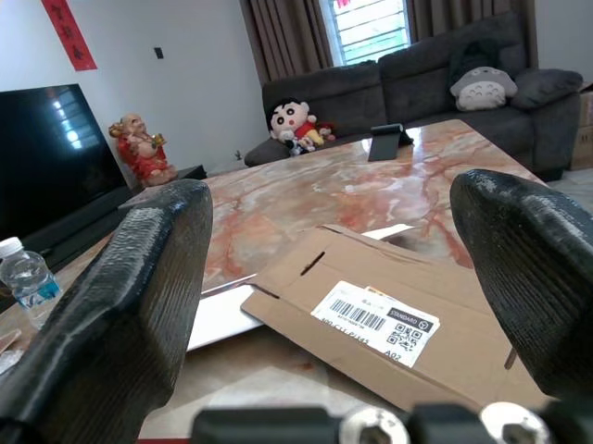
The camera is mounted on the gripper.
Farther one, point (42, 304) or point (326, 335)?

Point (42, 304).

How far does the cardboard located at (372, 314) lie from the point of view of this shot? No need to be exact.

32 cm.

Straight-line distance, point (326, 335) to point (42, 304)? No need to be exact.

43 cm.

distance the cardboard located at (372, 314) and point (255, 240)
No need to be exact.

31 cm.

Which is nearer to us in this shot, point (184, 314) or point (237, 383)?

Point (184, 314).

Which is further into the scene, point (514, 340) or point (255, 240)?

Point (255, 240).

